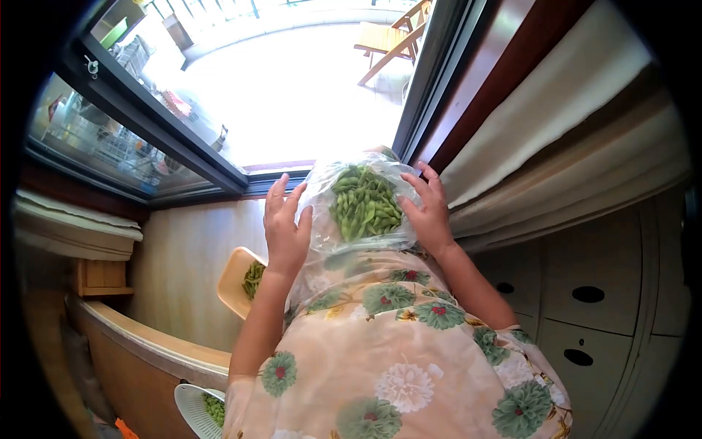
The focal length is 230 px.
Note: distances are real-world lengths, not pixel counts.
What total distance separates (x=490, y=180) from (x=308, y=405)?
44.3 cm

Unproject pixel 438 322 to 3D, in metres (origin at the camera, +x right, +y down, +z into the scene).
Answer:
(0.090, 0.100, 0.225)

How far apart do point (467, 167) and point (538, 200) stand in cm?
16.8

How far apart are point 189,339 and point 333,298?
3.593 feet

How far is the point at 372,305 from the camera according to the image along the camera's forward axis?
290mm

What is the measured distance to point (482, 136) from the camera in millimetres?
319

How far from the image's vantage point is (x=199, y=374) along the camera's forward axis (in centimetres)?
38.6

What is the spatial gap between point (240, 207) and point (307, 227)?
0.788 meters

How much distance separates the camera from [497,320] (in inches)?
11.86

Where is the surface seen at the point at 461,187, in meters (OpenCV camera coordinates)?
(0.241, -0.107, 0.475)

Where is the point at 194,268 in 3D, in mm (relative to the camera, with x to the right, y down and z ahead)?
(-814, 178, 894)

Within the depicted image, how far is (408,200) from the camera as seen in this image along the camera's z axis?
1.219 feet

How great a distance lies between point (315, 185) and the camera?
0.424m

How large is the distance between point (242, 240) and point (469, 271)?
0.945 meters

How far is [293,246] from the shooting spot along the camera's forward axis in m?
0.328

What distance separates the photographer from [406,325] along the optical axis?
23.1 cm

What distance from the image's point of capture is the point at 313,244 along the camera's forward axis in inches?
15.12

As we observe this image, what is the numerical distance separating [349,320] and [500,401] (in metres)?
0.194
